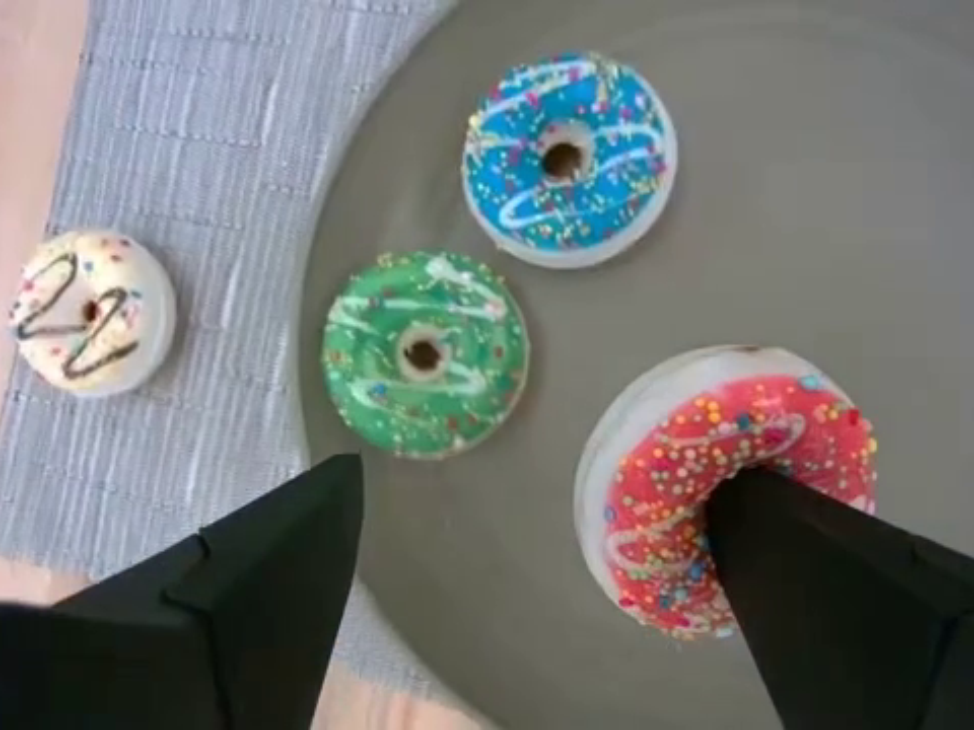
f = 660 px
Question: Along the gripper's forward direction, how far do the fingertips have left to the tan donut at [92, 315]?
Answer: about 80 mm

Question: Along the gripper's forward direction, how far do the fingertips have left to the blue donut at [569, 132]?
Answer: about 62 mm

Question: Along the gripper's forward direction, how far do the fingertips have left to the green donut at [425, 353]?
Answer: about 53 mm

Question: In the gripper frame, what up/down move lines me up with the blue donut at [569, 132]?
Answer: up by 56 mm

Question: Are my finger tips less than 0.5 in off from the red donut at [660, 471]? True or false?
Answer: false

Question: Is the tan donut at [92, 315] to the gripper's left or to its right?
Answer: left

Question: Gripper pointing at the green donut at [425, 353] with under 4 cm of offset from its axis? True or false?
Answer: true

